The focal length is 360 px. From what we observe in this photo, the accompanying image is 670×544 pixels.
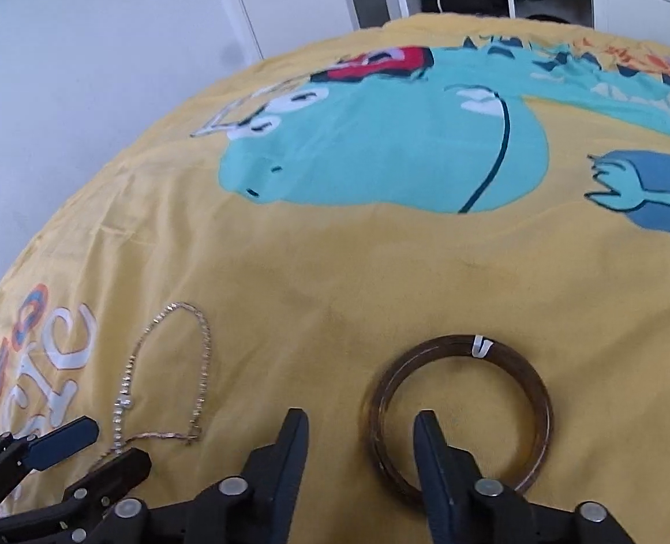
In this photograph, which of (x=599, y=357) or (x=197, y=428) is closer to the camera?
(x=599, y=357)

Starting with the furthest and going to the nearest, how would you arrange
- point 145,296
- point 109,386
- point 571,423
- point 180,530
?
1. point 145,296
2. point 109,386
3. point 571,423
4. point 180,530

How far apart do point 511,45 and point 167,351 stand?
59.7 cm

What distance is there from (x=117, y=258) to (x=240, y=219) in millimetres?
133

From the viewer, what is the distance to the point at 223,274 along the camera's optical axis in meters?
0.218

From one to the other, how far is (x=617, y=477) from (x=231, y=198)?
0.311 m

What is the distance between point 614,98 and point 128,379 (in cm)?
52.1

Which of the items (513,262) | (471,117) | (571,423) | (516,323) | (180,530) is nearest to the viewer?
(180,530)

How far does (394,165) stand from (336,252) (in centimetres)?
9.6

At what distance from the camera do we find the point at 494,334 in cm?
14.1

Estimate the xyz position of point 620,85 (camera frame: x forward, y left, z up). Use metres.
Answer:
(0.305, -0.358, 0.268)

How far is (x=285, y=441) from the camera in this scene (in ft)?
0.309

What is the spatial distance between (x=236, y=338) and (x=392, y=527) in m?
0.120

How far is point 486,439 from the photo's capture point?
11.4 centimetres

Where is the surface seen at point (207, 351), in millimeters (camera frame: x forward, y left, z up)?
(180, 69, -41)

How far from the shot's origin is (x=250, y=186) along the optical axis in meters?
0.292

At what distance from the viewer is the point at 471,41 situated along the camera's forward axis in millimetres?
486

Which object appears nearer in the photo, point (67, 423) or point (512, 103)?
point (67, 423)

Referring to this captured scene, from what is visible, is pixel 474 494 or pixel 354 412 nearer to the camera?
pixel 474 494

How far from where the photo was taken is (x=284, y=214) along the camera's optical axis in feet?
0.796

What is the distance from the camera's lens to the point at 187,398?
6.47 inches

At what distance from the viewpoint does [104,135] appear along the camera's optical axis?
129.0 cm

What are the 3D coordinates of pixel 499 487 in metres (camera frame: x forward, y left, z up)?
(0.067, -0.039, -0.050)
